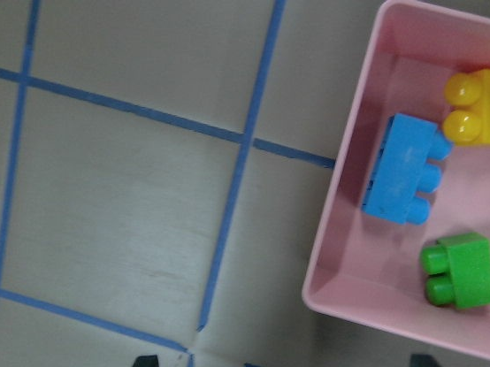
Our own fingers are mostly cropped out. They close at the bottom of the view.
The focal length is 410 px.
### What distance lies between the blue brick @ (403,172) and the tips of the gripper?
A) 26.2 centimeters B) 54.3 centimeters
A

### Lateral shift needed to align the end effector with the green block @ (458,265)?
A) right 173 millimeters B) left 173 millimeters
A

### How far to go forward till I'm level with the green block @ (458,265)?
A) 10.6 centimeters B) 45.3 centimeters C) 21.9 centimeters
C

